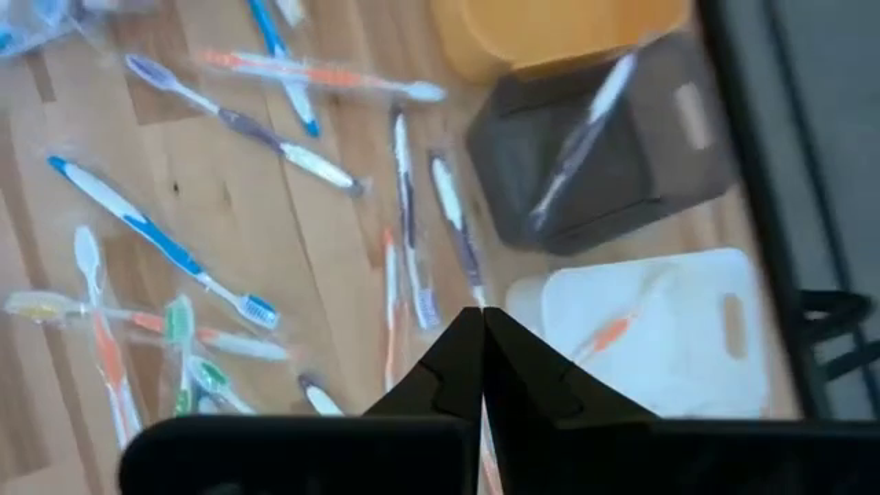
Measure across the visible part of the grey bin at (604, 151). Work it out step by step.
True size ≈ 20.7 cm
Edges: (480, 181), (716, 114)
Apparent size = sqrt((716 - 480)^2 + (181 - 114)^2) = 245 px
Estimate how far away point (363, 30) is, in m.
0.369
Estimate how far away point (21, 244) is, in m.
0.294
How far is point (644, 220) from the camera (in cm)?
43.6
